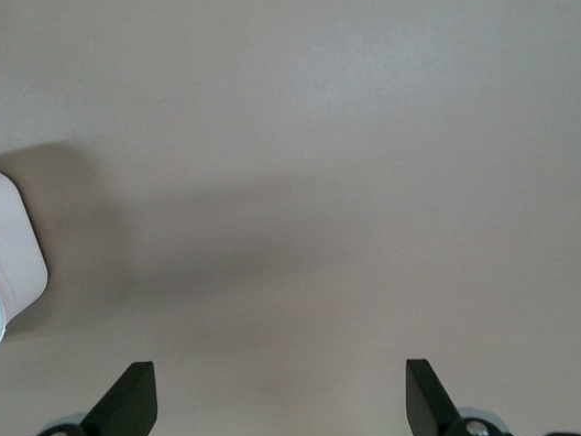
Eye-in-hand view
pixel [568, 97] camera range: 527 mm
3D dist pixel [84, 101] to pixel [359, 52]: 362 mm
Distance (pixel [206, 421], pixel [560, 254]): 581 mm
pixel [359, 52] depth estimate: 530 mm
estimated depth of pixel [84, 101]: 563 mm
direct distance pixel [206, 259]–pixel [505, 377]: 478 mm
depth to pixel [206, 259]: 606 mm
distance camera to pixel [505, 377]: 625 mm
